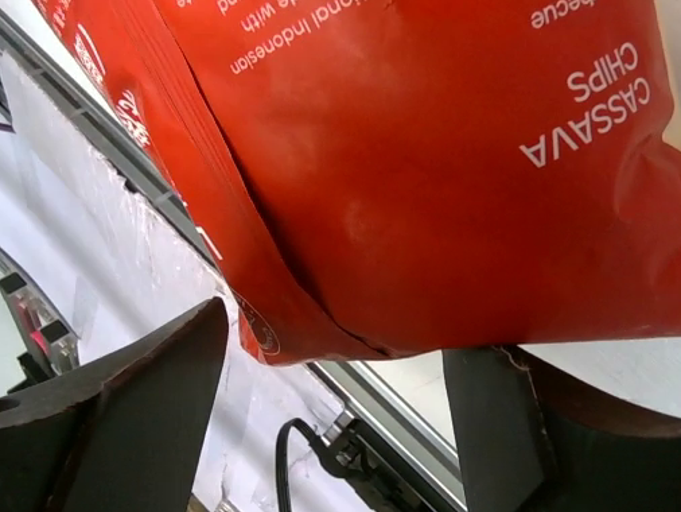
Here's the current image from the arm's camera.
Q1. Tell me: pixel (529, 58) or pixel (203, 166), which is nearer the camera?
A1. pixel (529, 58)

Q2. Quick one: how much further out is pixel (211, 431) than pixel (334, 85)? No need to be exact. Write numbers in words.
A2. forty-nine centimetres

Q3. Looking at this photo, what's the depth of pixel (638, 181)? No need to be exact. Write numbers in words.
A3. nine centimetres

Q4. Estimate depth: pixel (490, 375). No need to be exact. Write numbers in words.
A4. ten centimetres

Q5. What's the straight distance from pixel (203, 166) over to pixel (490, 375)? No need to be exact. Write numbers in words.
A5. seven centimetres

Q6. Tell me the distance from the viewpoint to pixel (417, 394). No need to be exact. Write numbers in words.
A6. twenty-seven centimetres

